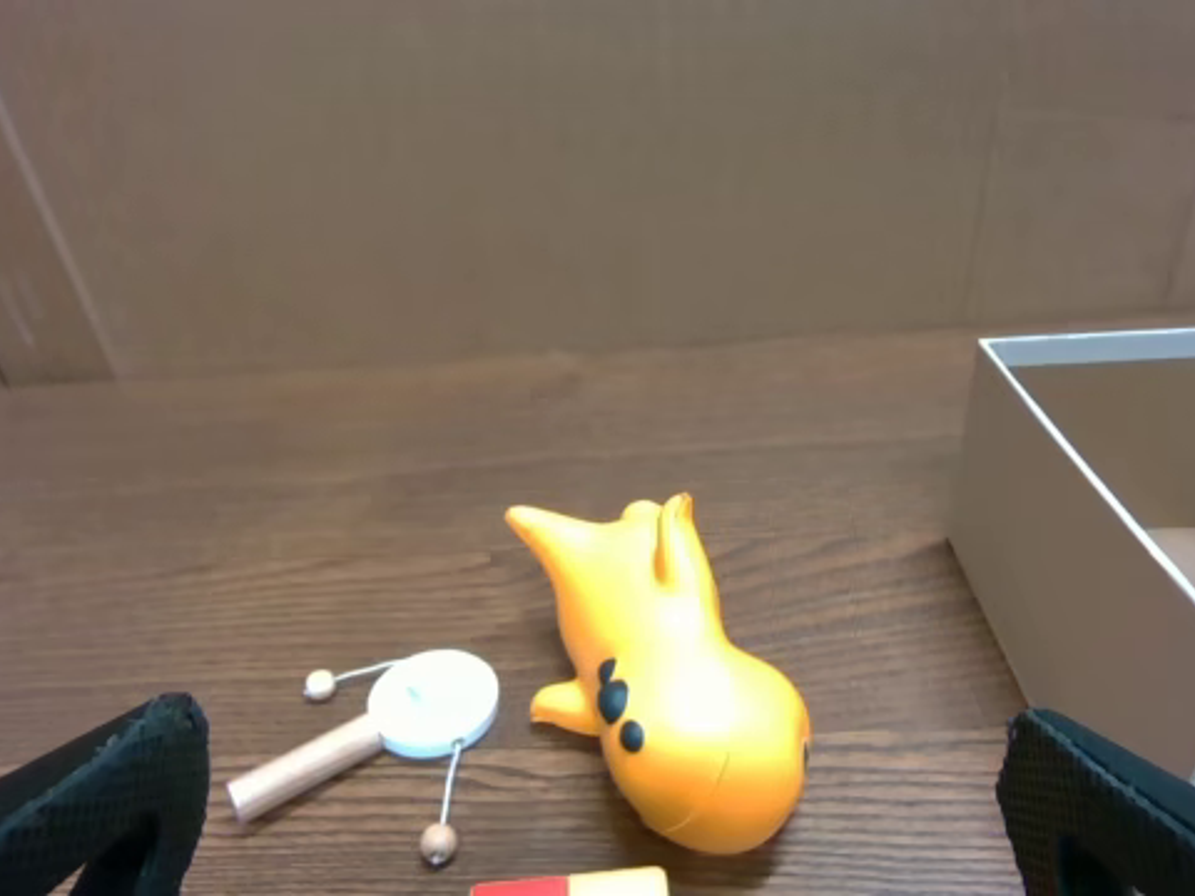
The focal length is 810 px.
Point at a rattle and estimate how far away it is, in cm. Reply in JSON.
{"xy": [436, 693], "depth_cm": 31.4}
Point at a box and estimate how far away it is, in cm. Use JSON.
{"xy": [1134, 431], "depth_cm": 34.8}
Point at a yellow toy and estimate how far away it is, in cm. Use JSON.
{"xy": [690, 708], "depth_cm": 23.6}
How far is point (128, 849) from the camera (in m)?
0.082
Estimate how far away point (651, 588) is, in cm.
27.8
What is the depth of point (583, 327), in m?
0.605
